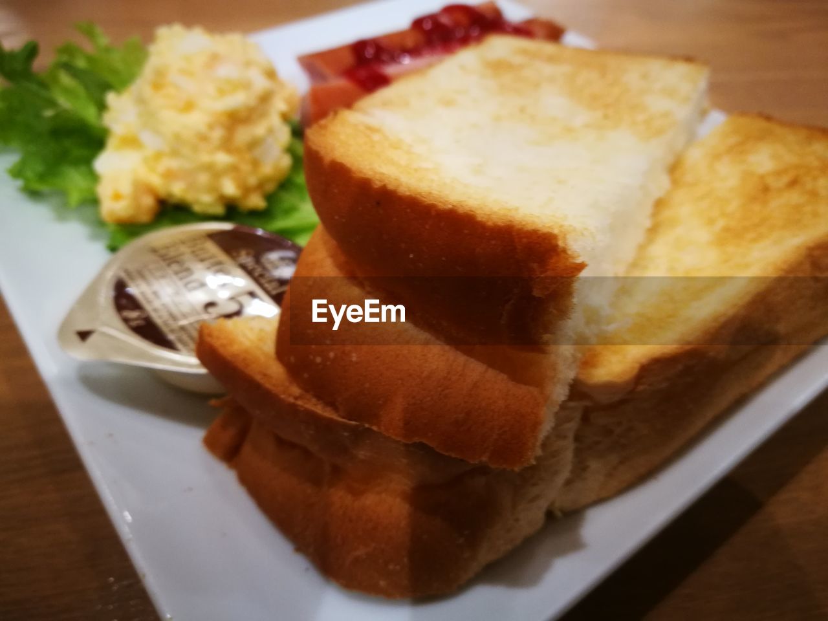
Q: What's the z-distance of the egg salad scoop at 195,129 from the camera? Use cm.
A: 22.3 cm.
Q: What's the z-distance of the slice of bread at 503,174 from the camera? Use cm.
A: 17.9 cm.
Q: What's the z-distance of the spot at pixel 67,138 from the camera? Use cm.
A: 25.0 cm.
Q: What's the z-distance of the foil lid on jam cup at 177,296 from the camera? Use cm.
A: 20.5 cm.
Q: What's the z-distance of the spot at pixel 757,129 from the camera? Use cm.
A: 22.1 cm.
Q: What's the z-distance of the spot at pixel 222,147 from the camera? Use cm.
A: 22.9 cm.
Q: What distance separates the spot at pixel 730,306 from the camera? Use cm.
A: 17.5 cm.
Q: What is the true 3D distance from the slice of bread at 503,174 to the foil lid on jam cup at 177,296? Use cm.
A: 8.3 cm.
